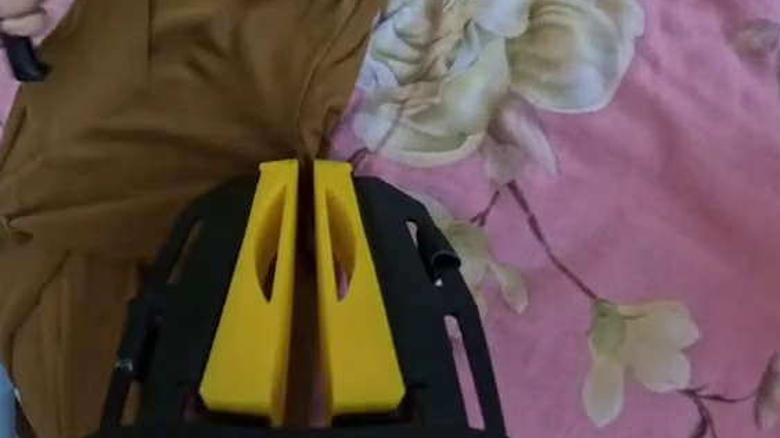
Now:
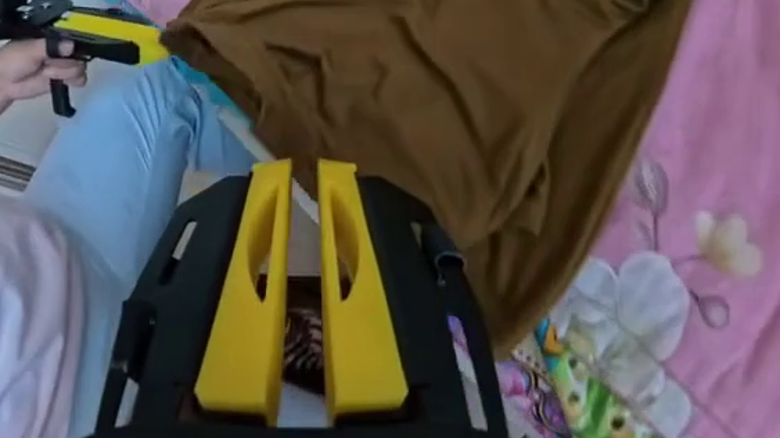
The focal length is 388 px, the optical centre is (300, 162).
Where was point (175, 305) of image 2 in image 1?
on the gripper
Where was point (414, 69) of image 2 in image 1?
out of view
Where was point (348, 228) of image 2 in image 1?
on the gripper
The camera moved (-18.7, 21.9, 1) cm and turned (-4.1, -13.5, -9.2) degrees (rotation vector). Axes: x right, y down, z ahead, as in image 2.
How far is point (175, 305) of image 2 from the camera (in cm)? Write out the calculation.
In image 1: it moves with the camera, so can't triangulate
Depth ~ 7.3 cm
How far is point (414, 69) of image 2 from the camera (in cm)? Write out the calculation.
In image 1: out of view, so can't triangulate
Depth ~ 22.9 cm
